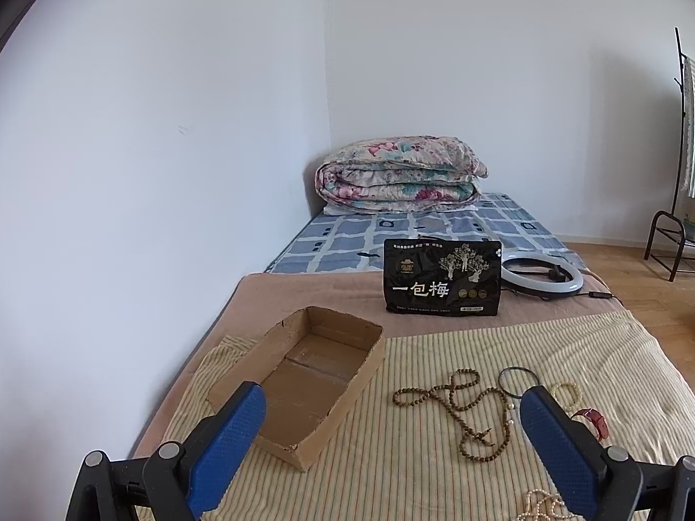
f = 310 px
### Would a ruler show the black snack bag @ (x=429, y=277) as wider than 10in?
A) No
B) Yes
A) No

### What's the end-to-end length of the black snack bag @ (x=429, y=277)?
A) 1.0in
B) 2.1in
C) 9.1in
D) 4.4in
C) 9.1in

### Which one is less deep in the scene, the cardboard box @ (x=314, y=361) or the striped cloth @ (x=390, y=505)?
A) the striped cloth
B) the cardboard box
A) the striped cloth

